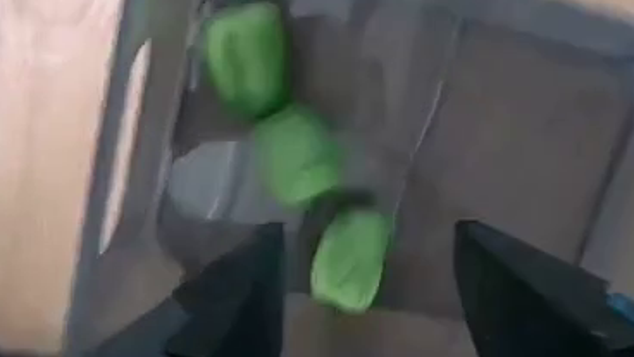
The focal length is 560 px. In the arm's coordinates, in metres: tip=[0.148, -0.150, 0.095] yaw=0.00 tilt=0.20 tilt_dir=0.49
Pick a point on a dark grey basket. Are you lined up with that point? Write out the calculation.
Dark grey basket: pixel (515, 133)
Going straight down, the gripper lands at: (305, 157)
Error right in the picture ≈ 0.088 m
Error up in the picture ≈ -0.002 m
Picture right, in the arm's axes = (cos(yaw), sin(yaw)) = (cos(0.00), sin(0.00)) = (1.000, 0.000)
Picture up, in the arm's axes = (-sin(yaw), cos(yaw)) = (0.000, 1.000)
Move = error right * picture right + error up * picture up = 0.088 * (1.000, 0.000) + (-0.002) * (0.000, 1.000) = (0.088, -0.002) m
Target = tip + move = (0.148, -0.150) + (0.088, -0.002) = (0.236, -0.152) m
Length of the move = sqrt(0.088^2 + (-0.002)^2) = 0.088 m
Lined up (within 0.02 m)? 0.088 >= 0.02, so no
